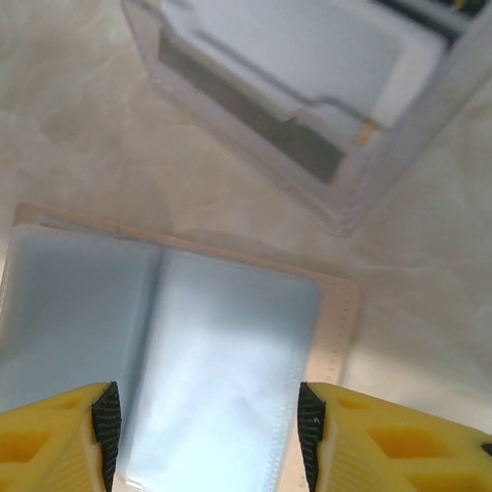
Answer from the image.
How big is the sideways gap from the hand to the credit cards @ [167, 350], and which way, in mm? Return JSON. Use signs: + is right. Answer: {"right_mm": -16}
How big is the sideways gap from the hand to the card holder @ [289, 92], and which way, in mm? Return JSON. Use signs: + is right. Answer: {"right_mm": 24}
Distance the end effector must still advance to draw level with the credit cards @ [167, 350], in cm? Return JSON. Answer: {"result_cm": 5.6}
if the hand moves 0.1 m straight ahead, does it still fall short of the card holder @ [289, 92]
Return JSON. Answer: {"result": false}
